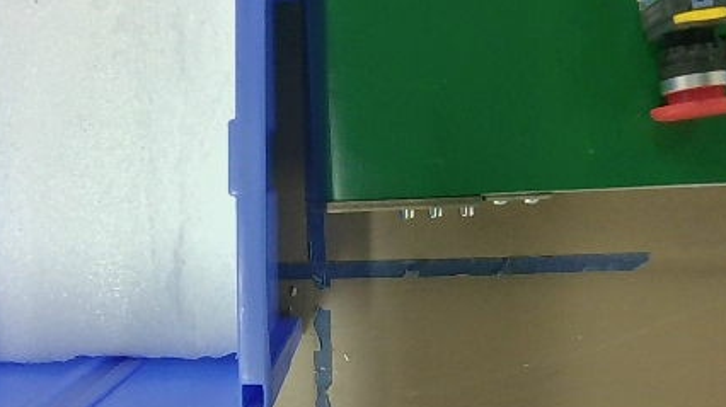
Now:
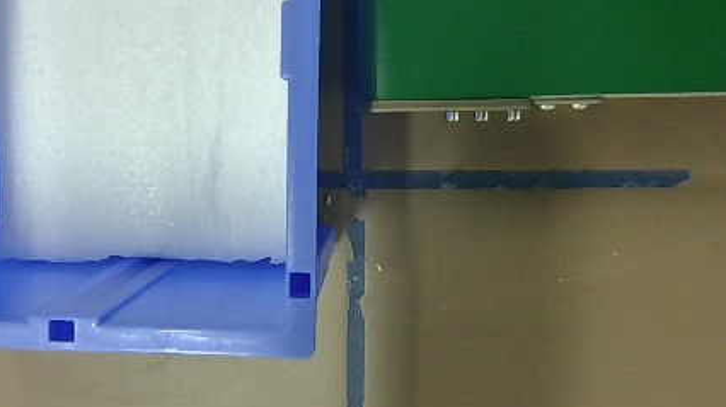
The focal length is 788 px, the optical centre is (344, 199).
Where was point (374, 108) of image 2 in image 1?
[330, 209]
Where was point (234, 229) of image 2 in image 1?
[199, 325]
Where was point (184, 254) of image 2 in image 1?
[150, 352]
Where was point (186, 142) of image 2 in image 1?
[150, 241]
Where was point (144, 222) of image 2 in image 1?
[109, 321]
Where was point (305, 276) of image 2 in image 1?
[258, 388]
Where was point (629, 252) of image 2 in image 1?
[593, 336]
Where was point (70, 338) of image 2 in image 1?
out of view
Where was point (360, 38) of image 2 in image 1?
[314, 141]
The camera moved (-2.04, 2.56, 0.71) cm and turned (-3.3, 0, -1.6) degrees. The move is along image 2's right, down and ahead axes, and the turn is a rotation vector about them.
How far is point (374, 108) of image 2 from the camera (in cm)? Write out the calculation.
In image 1: (330, 209)
Lens distortion: small
With the camera's turn undone = (330, 209) rotated by (3.3, 0, 1.6) degrees = (330, 163)
Disparity in y = 163 - 108 = 55 px
Pixels from centre = 163 - 199 = -36 px
Depth = (focal length * move down - pixels from centre * move ahead) / disparity = (788 * 2.56 - (-36) * 0.71) / 55 = (2017.28 - (-25.56)) / 55 = 2042.84 / 55 = 37.1 cm
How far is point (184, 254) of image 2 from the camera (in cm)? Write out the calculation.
In image 1: (150, 352)
Lens distortion: small
With the camera's turn undone = (150, 352) rotated by (3.3, 0, 1.6) degrees = (148, 300)
Disparity in y = 300 - 254 = 46 px
Pixels from centre = 300 - 199 = 101 px
Depth = (focal length * move down - pixels from centre * move ahead) / disparity = (788 * 2.56 - 101 * 0.71) / 46 = (2017.28 - 71.71) / 46 = 1945.57 / 46 = 42.3 cm
